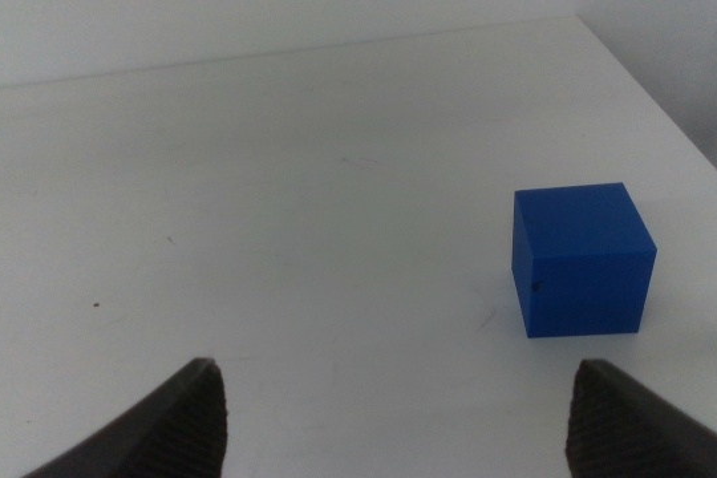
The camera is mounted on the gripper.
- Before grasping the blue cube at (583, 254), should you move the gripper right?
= yep
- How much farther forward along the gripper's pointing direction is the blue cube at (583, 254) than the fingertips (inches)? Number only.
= 5.4
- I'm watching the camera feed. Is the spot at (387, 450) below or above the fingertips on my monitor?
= below
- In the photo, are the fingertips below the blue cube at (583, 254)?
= yep
